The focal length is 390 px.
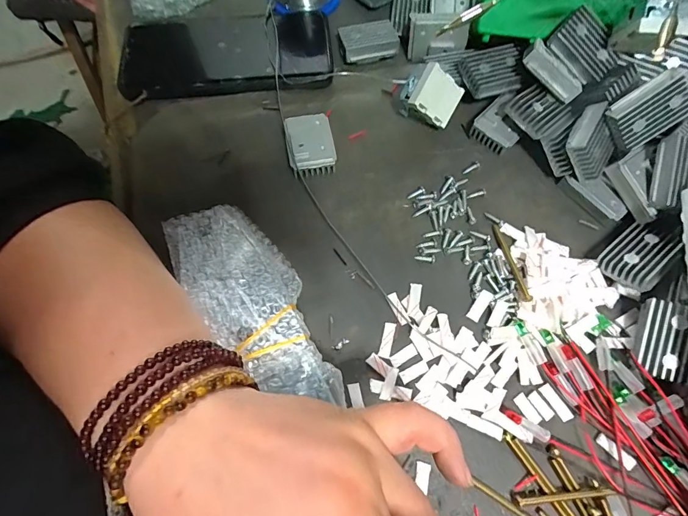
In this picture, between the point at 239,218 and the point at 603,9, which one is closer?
the point at 239,218

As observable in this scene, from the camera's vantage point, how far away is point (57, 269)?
0.610 feet

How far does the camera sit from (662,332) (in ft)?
0.748

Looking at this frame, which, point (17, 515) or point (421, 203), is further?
point (421, 203)

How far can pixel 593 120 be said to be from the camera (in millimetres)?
259

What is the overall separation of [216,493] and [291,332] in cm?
9.9

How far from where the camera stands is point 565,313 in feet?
0.803

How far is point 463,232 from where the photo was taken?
10.53 inches

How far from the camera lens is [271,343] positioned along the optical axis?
0.711 ft

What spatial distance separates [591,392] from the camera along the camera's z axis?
0.228m

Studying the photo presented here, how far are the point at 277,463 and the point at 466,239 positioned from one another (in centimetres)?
19.1

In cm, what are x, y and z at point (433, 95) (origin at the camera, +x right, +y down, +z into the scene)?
(6.4, -11.5, 27.6)

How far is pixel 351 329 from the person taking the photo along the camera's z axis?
0.244 metres

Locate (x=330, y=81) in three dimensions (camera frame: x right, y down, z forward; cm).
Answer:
(-1.1, -14.1, 31.2)

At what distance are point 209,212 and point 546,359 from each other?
0.229m

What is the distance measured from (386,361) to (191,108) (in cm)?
23.8

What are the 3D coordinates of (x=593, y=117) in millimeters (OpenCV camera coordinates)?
(166, -94, 260)

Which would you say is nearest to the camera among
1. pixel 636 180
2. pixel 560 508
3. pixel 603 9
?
pixel 560 508

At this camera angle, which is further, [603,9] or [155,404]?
[603,9]

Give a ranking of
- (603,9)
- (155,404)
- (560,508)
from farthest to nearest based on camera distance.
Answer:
(603,9) → (560,508) → (155,404)

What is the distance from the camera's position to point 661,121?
0.834 feet

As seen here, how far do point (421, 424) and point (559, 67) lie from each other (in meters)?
0.263

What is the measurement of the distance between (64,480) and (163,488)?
72 millimetres
